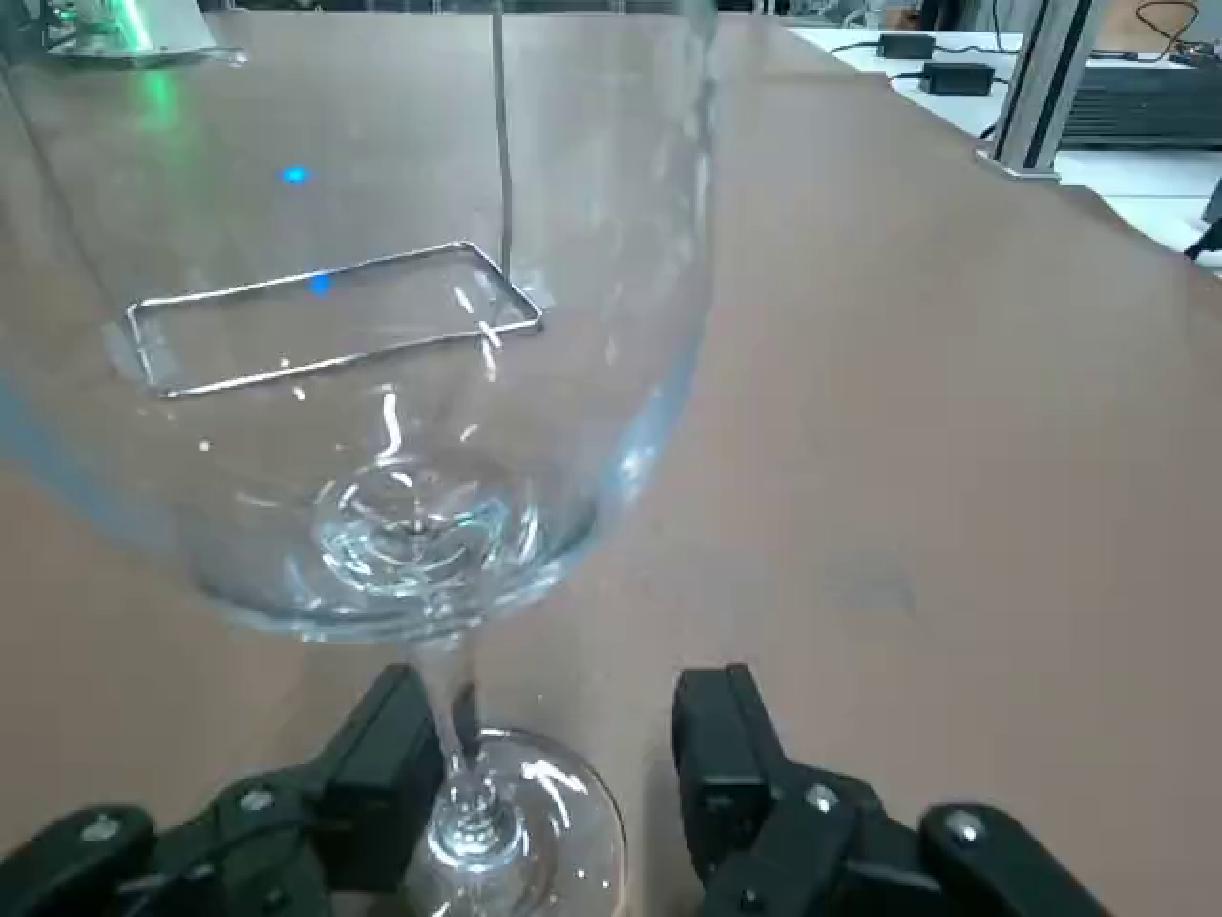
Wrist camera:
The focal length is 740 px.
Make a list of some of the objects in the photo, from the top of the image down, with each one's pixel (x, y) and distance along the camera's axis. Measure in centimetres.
- silver metal post: [1060, 35], 58.5 cm
- black power adapter: [890, 44], 131.1 cm
- black power adapter: [936, 79], 102.6 cm

